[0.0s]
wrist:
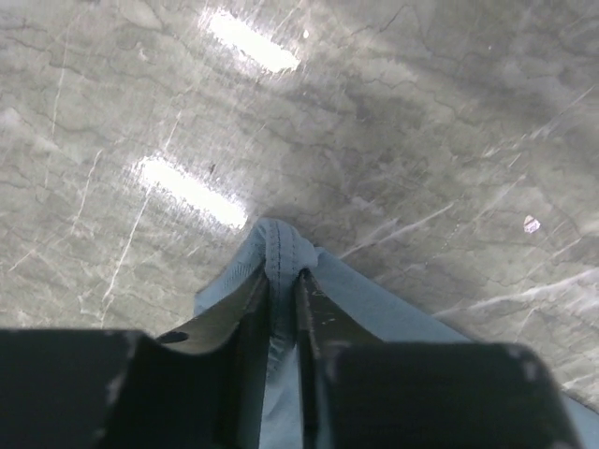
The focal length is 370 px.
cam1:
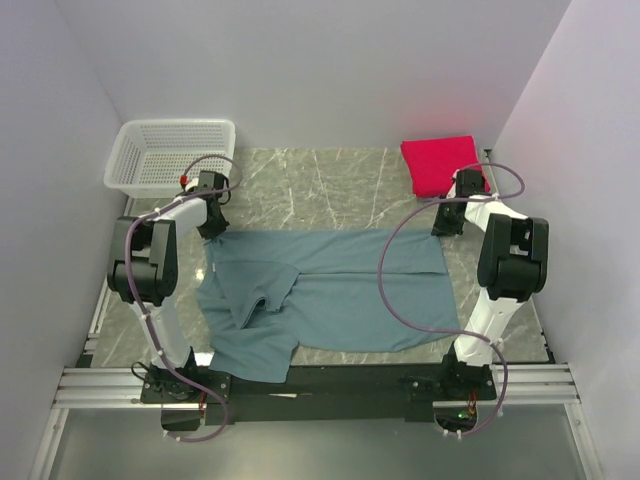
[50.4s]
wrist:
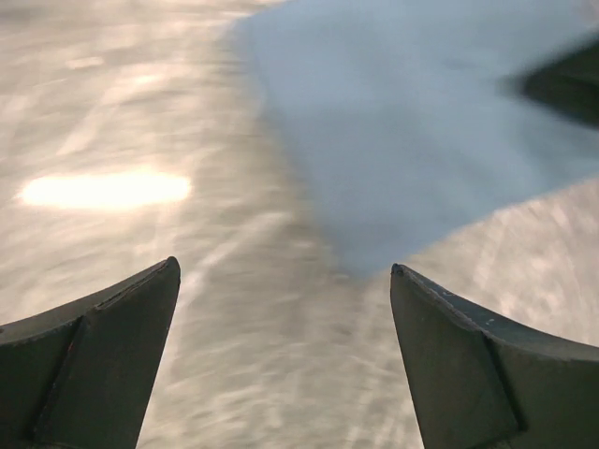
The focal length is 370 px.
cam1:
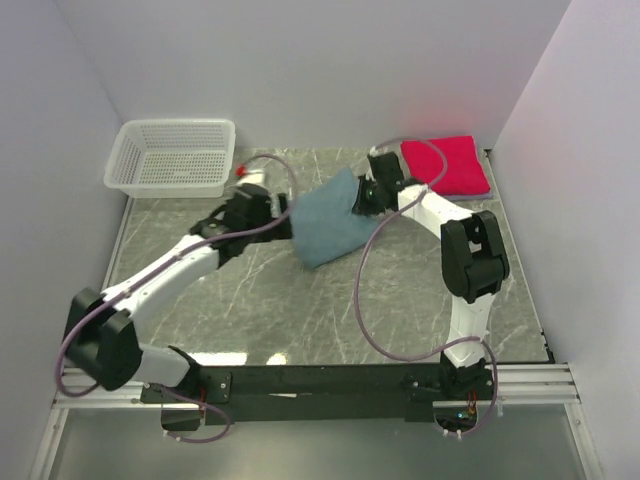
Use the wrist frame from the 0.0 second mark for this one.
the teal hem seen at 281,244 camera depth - 14.2cm
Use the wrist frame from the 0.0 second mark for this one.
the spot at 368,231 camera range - 14.8cm
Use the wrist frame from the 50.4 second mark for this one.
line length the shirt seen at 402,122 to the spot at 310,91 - 8.7cm
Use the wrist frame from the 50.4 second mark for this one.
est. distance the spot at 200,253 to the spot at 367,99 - 19.2cm
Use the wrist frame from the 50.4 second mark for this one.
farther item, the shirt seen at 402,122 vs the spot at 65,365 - The shirt seen at 402,122
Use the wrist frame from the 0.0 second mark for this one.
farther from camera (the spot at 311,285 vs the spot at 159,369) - The spot at 311,285
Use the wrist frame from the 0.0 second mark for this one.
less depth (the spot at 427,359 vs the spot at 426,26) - The spot at 427,359
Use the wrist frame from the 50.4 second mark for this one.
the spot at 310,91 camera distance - 30.7cm
